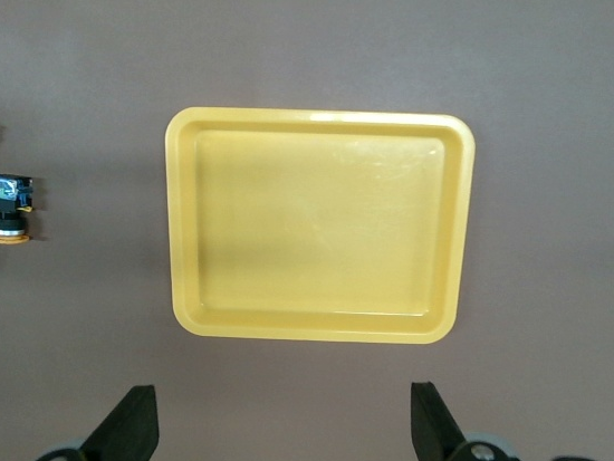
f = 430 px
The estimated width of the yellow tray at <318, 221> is 330mm.
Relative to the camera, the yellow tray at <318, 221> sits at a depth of 509mm.
